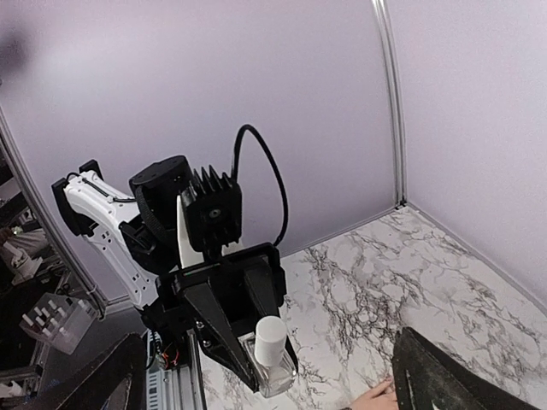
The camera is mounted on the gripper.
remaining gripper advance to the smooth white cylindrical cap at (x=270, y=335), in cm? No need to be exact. 3 centimeters.
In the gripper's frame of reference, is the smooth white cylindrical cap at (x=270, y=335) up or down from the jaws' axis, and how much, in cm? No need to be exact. Down by 3 centimeters.
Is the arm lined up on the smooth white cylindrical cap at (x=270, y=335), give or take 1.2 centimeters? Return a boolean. False
